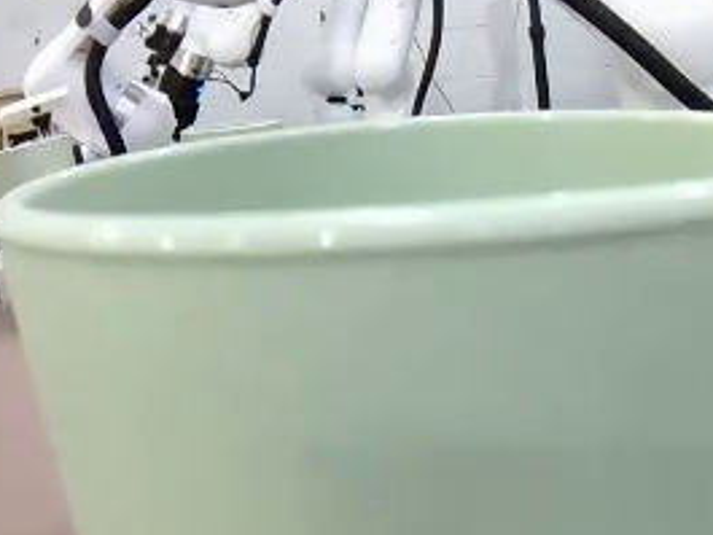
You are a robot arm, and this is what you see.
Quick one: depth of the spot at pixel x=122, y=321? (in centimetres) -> About 6.3 cm.
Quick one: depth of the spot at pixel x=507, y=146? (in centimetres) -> About 12.0 cm.
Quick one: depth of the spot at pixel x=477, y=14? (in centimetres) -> About 325.9 cm.
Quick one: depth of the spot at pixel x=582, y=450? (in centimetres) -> About 6.0 cm.
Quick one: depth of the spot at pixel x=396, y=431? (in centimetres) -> About 5.9 cm.
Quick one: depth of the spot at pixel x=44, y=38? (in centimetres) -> About 346.6 cm.
